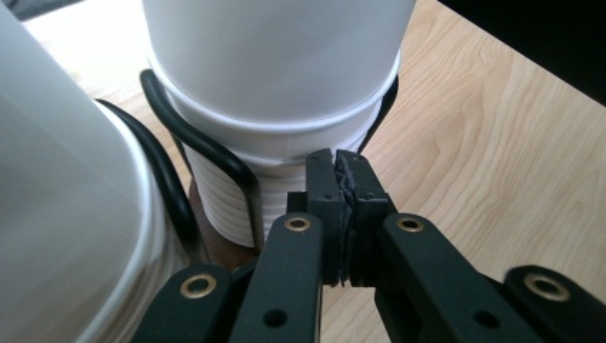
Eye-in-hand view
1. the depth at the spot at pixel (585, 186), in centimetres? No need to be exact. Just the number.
29
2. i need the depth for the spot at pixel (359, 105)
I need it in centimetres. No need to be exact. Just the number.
11
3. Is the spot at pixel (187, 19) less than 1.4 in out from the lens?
no
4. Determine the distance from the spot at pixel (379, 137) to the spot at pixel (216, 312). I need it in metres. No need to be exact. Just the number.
0.25
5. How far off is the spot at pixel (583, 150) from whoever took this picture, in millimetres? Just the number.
311
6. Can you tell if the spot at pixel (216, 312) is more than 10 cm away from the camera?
no
